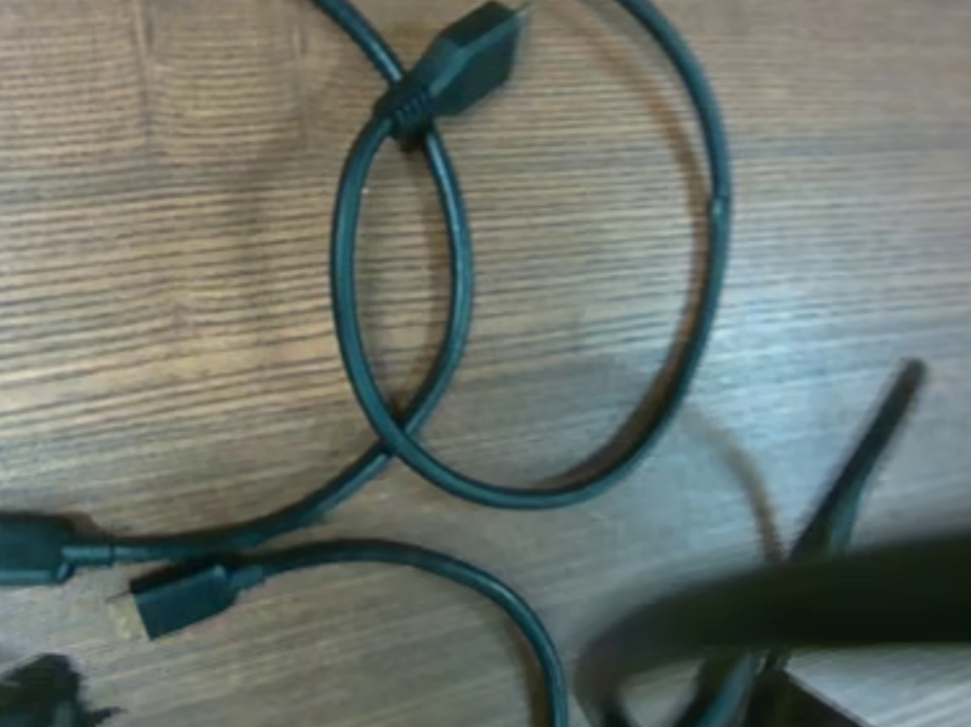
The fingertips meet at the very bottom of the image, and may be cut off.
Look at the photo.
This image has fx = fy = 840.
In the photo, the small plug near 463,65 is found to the right of the gripper.
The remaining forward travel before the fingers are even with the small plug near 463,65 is 14.0 cm.
